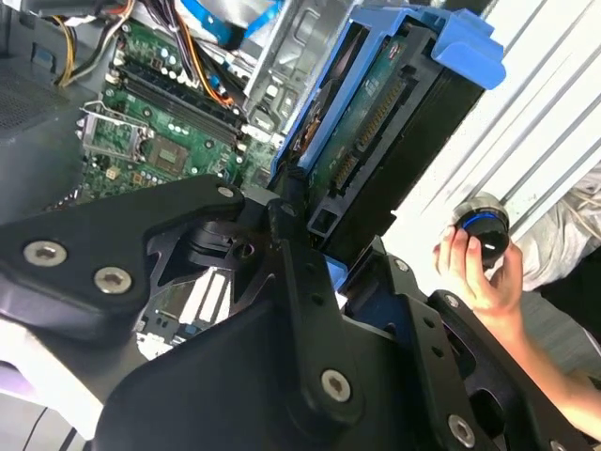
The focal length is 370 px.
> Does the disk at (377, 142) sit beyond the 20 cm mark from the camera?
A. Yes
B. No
B
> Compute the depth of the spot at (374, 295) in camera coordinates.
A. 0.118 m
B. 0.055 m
A
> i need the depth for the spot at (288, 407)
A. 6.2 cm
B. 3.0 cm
A
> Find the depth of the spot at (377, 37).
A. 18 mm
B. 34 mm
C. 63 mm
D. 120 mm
D
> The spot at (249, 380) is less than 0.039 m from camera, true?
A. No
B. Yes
A
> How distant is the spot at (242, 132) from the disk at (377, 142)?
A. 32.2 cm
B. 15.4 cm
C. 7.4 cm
A
